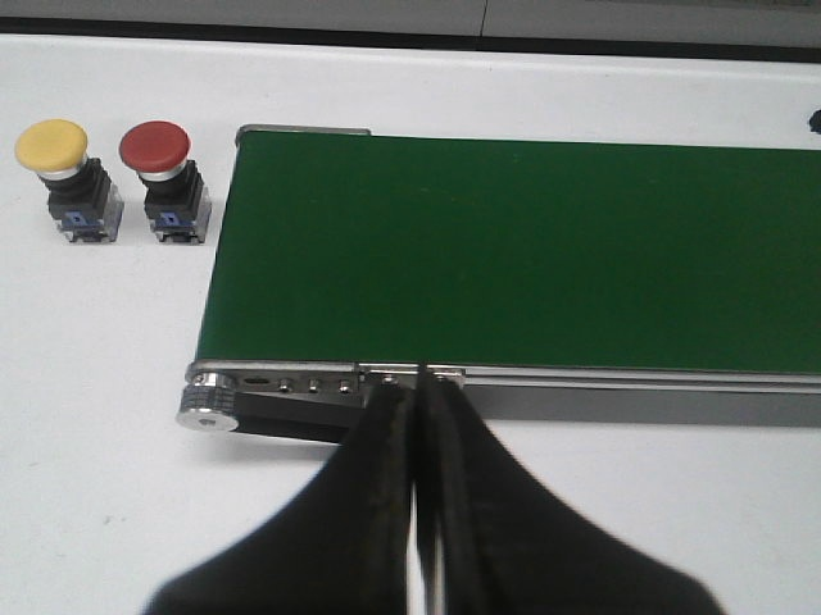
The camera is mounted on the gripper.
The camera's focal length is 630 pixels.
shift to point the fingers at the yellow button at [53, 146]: Left by 19.7 centimetres; up by 1.7 centimetres
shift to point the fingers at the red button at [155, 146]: Left by 14.1 centimetres; up by 1.7 centimetres
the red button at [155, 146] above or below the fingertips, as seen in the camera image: Above
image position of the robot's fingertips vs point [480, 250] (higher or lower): Lower
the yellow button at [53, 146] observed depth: 35.8 centimetres
